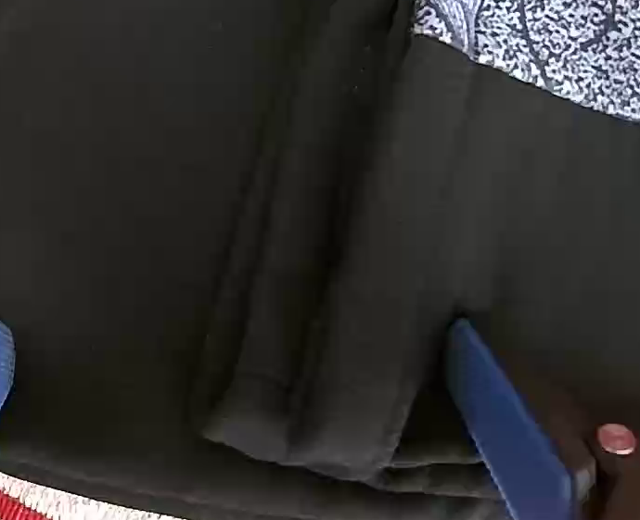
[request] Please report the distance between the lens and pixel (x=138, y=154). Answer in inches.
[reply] The depth is 4.9 inches.
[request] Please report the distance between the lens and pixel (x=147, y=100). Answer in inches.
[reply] The depth is 5.0 inches.
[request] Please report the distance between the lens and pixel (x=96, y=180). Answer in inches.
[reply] The depth is 4.8 inches.
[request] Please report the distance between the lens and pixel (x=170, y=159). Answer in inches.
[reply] The depth is 4.9 inches.
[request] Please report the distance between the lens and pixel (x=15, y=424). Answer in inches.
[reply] The depth is 4.4 inches.
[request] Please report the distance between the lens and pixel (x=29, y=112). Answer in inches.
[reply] The depth is 4.8 inches.
